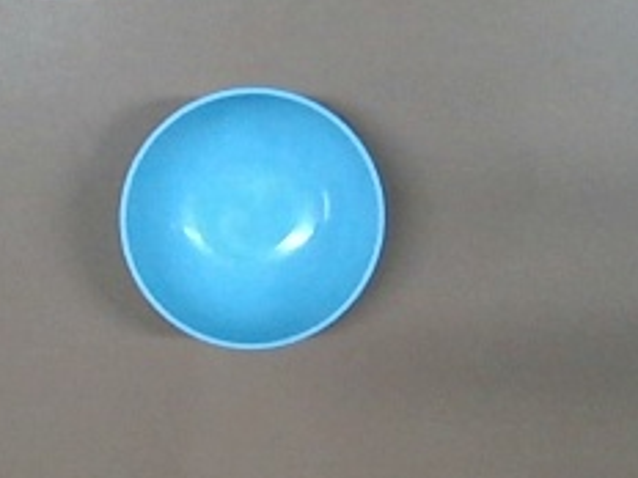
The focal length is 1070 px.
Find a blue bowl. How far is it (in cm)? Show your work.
Location: (251, 204)
Endpoints: (122, 218), (383, 218)
Apparent size = 383 - 122 = 261 px
Real size ≈ 13.5 cm
Distance = focal length · real size / apparent size = 1070 · 13.5 / 261 = 55.3 cm
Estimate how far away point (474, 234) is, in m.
0.598
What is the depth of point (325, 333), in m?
0.611
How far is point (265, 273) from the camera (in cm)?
59.0
